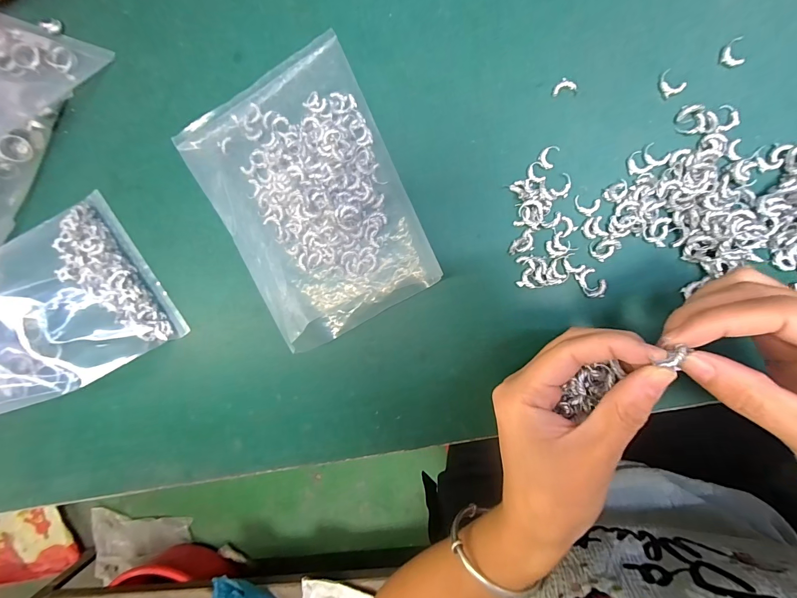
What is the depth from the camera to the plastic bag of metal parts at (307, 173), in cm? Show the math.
Edge pixels: (255, 82), (384, 310)
Actual size parallel to the image plane ≈ 19.2 cm
Size in pixels = √((384 - 255)² + (310 - 82)²) = 262 px
Focal length ≈ 350 px
Depth = focal length · actual size / size in pixels = 350 · 19.2 / 262 = 25.6 cm
